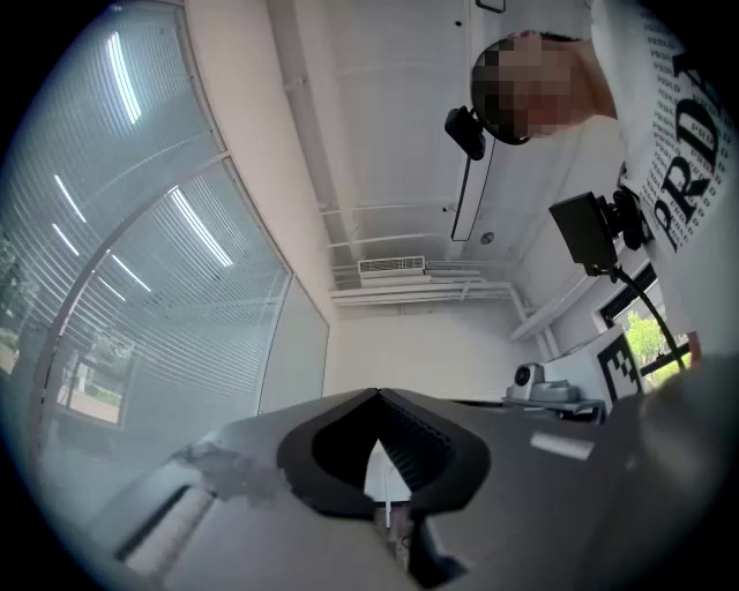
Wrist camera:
Distance from the point at <385, 241> to the point at <254, 270>? Answer in meters. Roughly is fine. Just the number.
=> 1.7
Work out how far the point at <313, 389> is from the point at <291, 215>. Answer in meters. Roughly is fine. Just the number.
=> 1.8
What's the difference between how far the point at <499, 266> is and how far the point at <275, 194> is from the camera? Answer in meters. Roughly is fine. Just the number.
=> 1.3
Say the depth of the point at <385, 241>. Answer in meters. Roughly is fine. Just the number.
=> 2.3
Camera distance of the point at <254, 270>? Answer in meters. Roughly is fine. Just the number.
=> 1.0
Depth reading at the point at <286, 149>? Answer in meters. Roughly is fine. Just the number.
=> 1.2
Which sits in front relative to the camera, the point at <291, 215> or the point at <313, 389>?
=> point at <291, 215>
Give the 3D distance separating the point at <286, 149> and the point at <275, 194>. Answer in meters. Roughly is fine. Just the number.
=> 0.5
